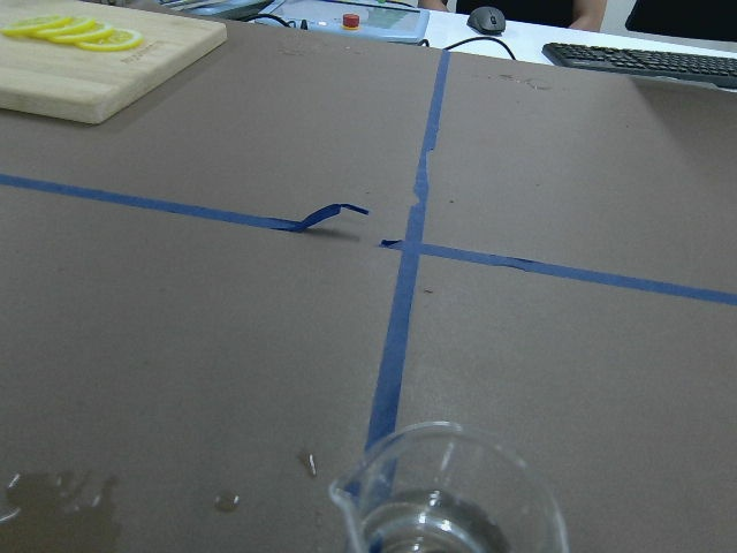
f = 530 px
Is the camera closer to the point at (662, 445) than to the point at (200, 497)? True or false?
Answer:
False.
Camera-to-point at (191, 365) range in cm?
Answer:
22.2
hey which is further back, the point at (592, 121) or the point at (585, 334)
Answer:
point at (592, 121)
What's the length of the vector from the point at (585, 334) to the point at (200, 497) in cm?
Answer:
18.7
Can you tell how far the point at (648, 479) is from the camera in cm?
Answer:
20.1
Distance of the point at (21, 485) relative to the point at (592, 121) in cm?
Answer:
49.1
